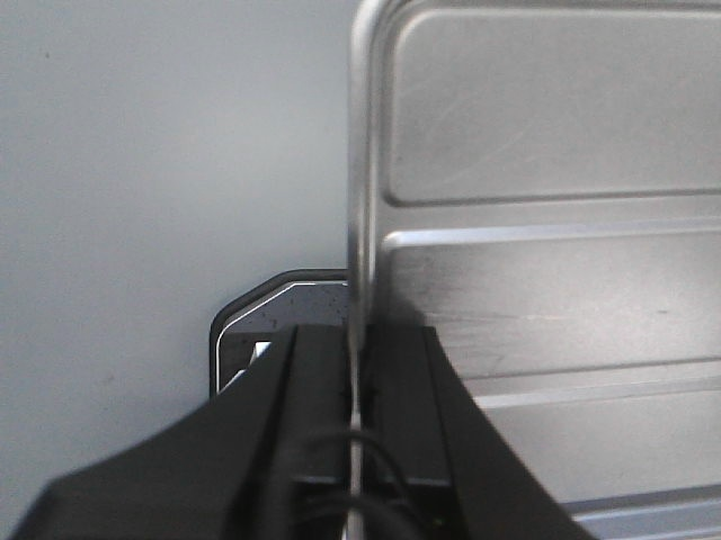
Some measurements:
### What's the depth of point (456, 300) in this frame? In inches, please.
5.4 in

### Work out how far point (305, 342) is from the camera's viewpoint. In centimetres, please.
11.2 cm

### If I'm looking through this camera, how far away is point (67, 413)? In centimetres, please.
100.4 cm

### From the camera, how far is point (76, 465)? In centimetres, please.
102.4 cm

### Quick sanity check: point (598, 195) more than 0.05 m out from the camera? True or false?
True

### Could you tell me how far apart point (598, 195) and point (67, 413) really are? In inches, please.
42.7 in

